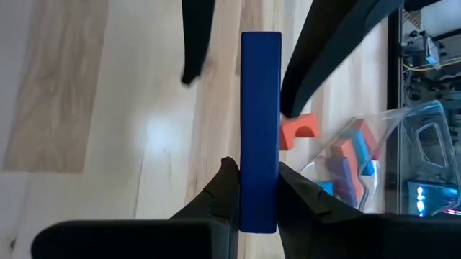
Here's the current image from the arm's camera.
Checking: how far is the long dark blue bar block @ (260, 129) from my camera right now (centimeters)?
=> 8.7
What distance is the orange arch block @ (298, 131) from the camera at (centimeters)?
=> 29.1
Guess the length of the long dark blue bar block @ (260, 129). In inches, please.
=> 3.0
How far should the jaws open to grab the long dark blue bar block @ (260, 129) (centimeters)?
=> 1.4
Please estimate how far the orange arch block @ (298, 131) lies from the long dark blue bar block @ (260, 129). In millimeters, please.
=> 216
